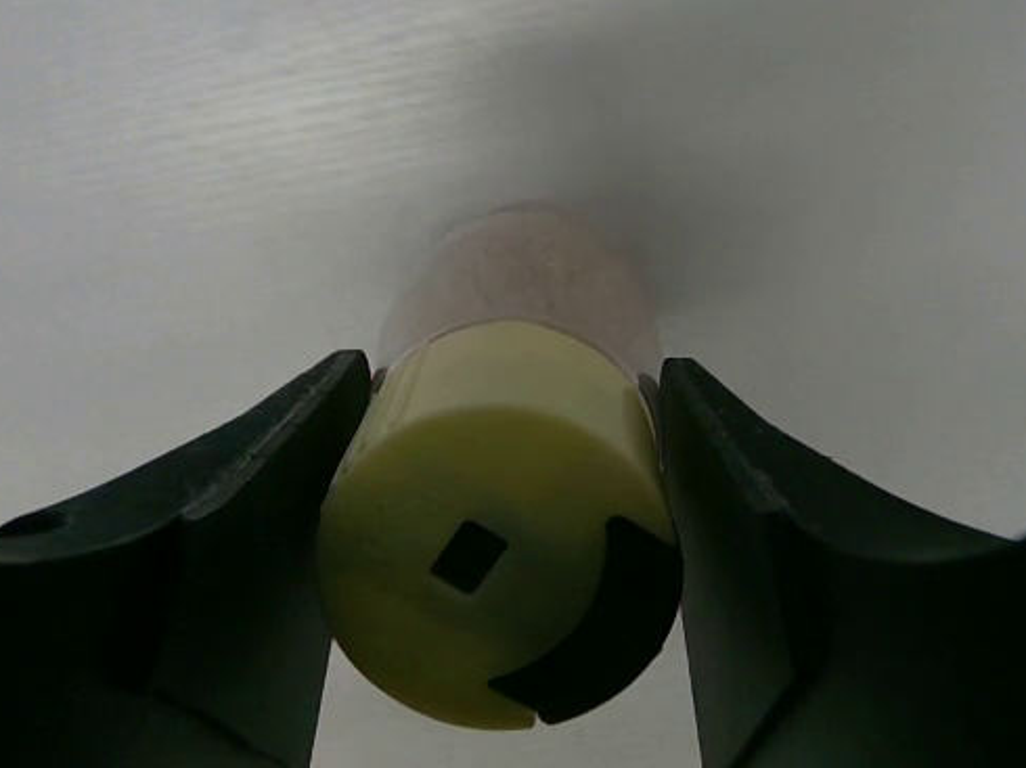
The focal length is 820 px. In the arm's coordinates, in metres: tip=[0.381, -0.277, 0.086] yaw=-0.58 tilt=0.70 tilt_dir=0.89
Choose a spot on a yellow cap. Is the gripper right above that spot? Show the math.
Yellow cap: pixel (501, 448)
Spot straight below the gripper: (515, 372)
Offset right in the image ≈ -0.004 m
Offset up in the image ≈ 0.004 m
Image right, in the arm's axes = (cos(yaw), sin(yaw)) = (cos(-0.58), sin(-0.58)) = (0.836, -0.548)
Image up, in the arm's axes = (-sin(yaw), cos(yaw)) = (0.548, 0.836)
Move = offset right × image right + offset up × image up = -0.004 × (0.836, -0.548) + 0.004 × (0.548, 0.836) = (-0.001, 0.006) m
Goal = tip + move = (0.381, -0.277) + (-0.001, 0.006) = (0.380, -0.271) m
Distance to move = √((-0.001)² + 0.006²) = 0.006 m
Lined up (within 0.02 m)? 0.006 < 0.02, so yes
